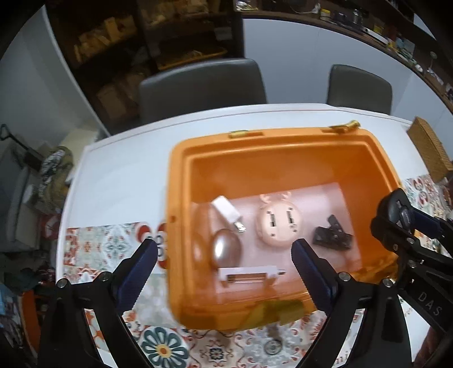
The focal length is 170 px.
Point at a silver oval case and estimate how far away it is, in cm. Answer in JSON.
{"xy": [226, 248], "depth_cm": 22.8}
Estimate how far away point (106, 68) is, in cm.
69.7
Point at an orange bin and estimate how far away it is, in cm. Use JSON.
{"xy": [181, 215], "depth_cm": 15.8}
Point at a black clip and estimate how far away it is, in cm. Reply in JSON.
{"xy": [333, 233], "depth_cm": 22.2}
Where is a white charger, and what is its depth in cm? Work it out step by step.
Pixel: (226, 211)
Endpoints: (216, 198), (244, 231)
Apparent size = √((244 - 216)² + (231 - 198)²) = 43 px
True size ≈ 6.8 cm
Distance = focal length × true size / apparent size = 170 × 6.8 / 43 = 26.9 cm
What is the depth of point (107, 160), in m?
0.402
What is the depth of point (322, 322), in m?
0.194
